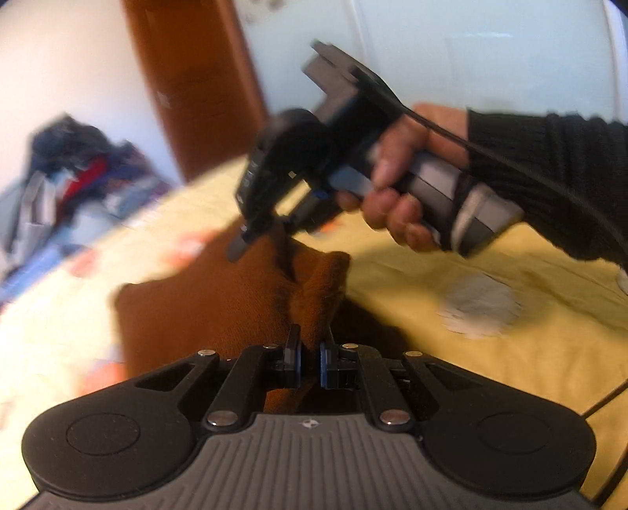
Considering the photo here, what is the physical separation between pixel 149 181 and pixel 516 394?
2226 millimetres

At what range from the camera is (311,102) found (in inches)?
44.18

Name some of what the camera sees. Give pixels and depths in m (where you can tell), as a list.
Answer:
- small brown fleece garment (220,297)
- yellow bedspread (490,267): 0.242 m
- brown door (196,79): 1.981 m

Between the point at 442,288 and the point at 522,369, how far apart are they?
10.5cm

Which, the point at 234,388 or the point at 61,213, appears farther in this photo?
the point at 61,213

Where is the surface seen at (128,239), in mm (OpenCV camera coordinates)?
(-380, -47, 531)

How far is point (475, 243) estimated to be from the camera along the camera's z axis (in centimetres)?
14.6

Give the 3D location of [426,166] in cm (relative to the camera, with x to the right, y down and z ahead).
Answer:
(6.9, -5.7, 15.8)

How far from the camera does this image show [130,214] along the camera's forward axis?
68.34 inches

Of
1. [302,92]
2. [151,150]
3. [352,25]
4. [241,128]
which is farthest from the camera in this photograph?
[241,128]

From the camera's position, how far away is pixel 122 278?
410mm

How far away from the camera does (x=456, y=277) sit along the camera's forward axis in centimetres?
24.7

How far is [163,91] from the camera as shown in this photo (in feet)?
6.087

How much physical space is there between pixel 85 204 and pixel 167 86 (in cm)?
115.6

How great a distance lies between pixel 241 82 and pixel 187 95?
517mm

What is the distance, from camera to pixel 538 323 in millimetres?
179

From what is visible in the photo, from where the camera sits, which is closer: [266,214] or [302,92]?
[266,214]

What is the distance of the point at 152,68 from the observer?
67.34 inches
